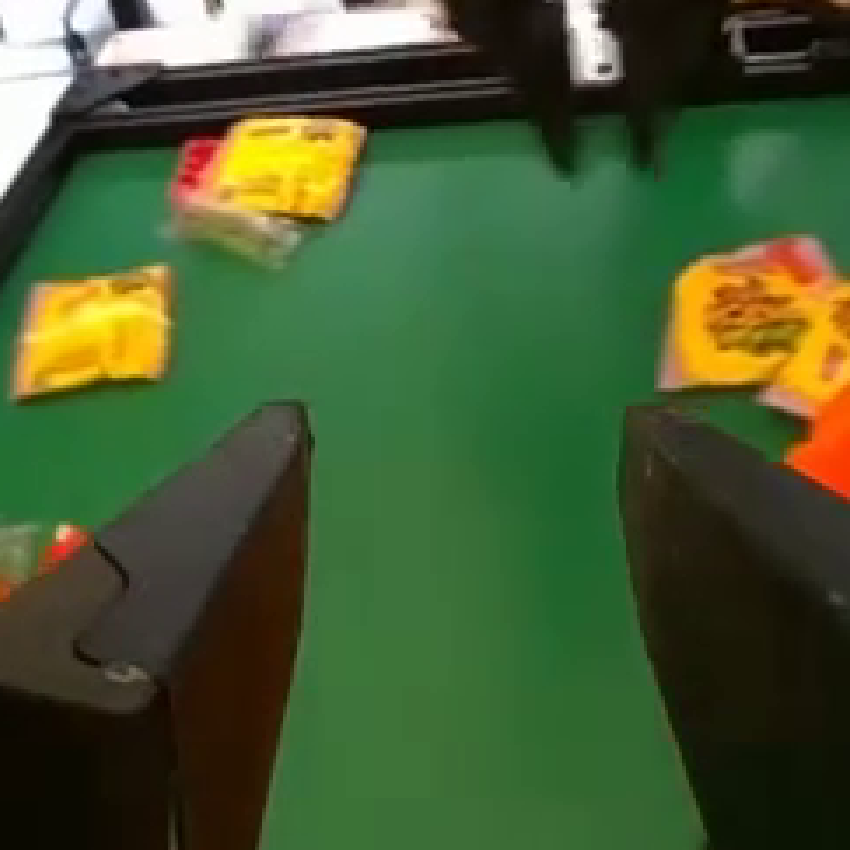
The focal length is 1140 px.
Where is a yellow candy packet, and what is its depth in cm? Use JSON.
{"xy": [285, 169], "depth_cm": 61.7}
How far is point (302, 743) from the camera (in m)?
0.357
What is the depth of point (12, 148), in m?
2.607
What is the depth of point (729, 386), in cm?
44.1
